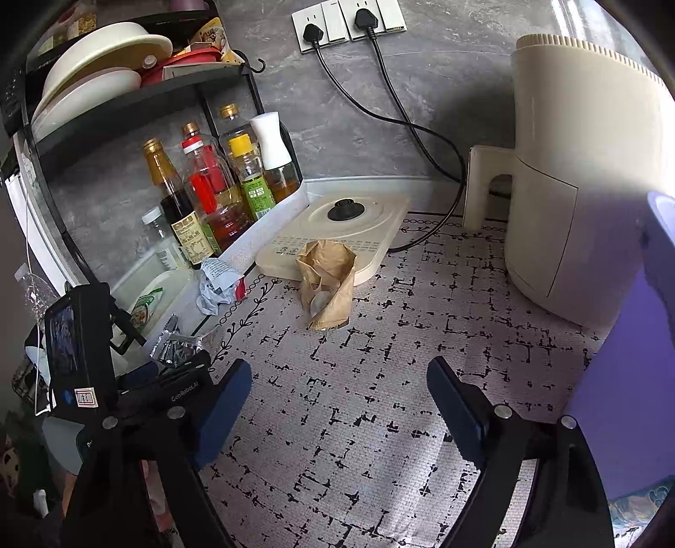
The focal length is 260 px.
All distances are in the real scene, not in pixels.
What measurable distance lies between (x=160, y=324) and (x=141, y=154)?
1.165ft

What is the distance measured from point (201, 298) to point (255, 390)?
6.55 inches

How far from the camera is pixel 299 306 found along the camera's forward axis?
295 mm

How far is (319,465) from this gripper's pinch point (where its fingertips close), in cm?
9.9

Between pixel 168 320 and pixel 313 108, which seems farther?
pixel 313 108

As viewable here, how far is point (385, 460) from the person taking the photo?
0.153 m

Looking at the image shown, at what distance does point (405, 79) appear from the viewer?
0.279 metres

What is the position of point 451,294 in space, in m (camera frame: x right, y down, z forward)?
(0.120, 0.005, 0.255)

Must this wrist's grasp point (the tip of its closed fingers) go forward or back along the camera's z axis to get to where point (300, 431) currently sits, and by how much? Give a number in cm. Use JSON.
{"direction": "forward", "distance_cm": 5.4}

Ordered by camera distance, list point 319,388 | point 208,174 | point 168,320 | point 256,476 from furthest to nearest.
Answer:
point 208,174
point 168,320
point 319,388
point 256,476

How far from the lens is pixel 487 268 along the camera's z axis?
0.879ft

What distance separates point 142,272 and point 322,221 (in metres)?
0.364

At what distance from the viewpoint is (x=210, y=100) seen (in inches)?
16.25

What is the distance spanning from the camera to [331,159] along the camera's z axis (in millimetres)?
436

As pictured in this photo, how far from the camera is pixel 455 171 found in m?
0.346

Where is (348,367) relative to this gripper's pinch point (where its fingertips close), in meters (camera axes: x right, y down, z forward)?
(0.008, 0.032, 0.092)

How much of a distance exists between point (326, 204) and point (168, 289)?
0.311m

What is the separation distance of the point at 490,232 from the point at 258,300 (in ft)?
1.099

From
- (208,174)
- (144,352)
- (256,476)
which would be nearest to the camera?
(256,476)

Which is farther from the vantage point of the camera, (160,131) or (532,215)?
(160,131)

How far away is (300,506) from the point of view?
13.6 centimetres

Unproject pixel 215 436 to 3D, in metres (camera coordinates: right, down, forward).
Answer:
(-0.039, 0.047, 0.067)

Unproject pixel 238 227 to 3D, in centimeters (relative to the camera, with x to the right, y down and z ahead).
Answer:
(-16.1, -10.0, 39.3)

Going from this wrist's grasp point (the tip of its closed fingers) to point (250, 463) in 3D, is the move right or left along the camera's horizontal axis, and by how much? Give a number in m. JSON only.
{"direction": "left", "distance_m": 0.071}

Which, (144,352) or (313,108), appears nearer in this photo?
(144,352)

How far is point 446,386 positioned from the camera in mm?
86

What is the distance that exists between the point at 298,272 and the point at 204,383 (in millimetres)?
169
